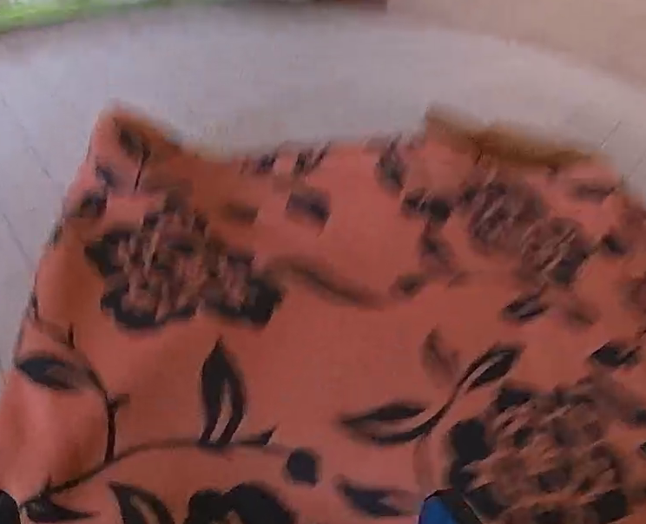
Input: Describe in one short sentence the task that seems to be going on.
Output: A piece of patterned fabric seems to be being handled, perhaps to spread or fold it.
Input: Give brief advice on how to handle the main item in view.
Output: Pinch it by an edge or corner.
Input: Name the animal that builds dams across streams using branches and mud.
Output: The beaver.
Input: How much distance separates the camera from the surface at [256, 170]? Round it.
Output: 25 cm
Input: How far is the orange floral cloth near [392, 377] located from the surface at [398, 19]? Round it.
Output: 47 cm
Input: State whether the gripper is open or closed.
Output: It looks open, with its tips apart.
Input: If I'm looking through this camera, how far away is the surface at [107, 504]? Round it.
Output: 12 cm
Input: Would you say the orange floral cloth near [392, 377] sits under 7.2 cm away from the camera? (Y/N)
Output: N
